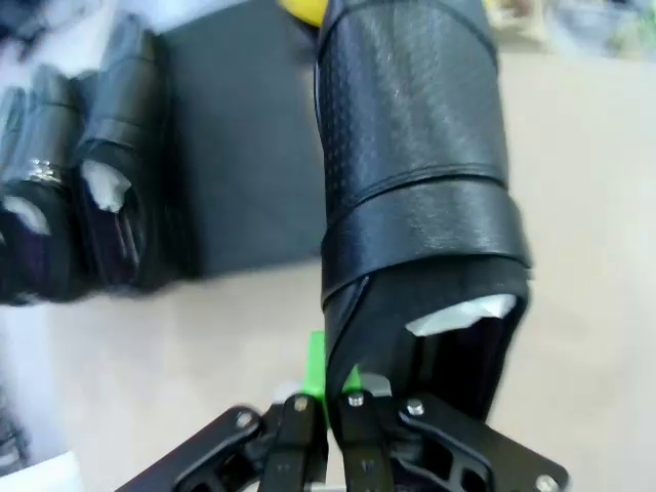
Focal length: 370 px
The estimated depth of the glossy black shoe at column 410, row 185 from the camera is 10.1 cm.
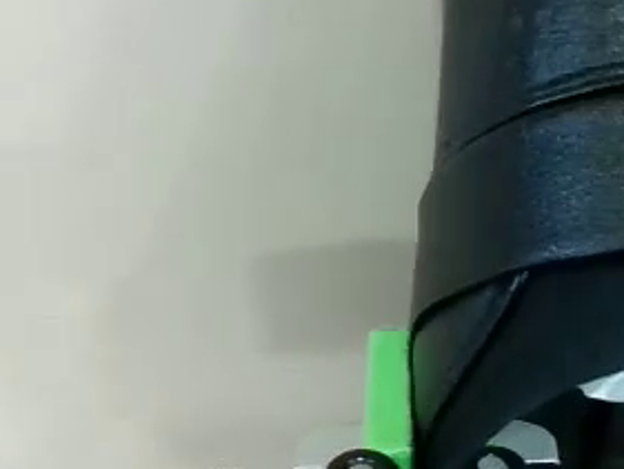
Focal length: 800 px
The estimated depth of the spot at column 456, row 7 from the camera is 12.4 cm.
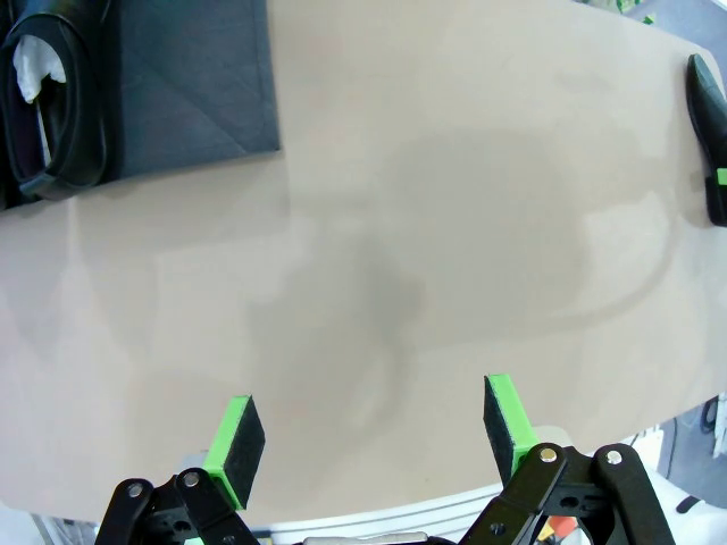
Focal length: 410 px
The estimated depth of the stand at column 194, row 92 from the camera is 28.6 cm.
